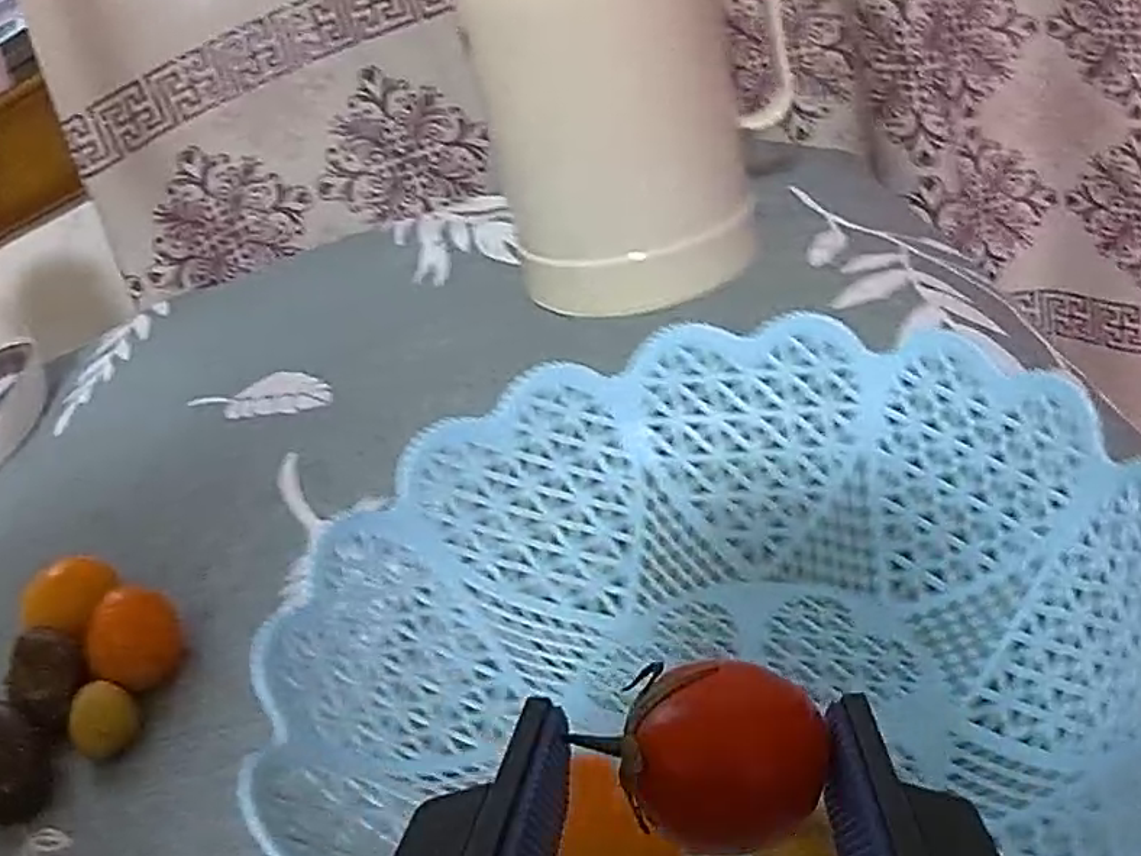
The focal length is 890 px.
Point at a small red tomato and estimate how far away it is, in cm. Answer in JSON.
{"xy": [723, 743], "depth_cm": 10.8}
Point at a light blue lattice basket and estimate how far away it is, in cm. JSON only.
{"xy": [917, 527], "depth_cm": 24.6}
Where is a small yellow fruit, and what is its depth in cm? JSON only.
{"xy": [104, 717], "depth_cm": 24.0}
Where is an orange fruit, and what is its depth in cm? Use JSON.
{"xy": [136, 646], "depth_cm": 25.6}
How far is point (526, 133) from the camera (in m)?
0.377
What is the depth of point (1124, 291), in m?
0.738
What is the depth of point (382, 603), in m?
0.225
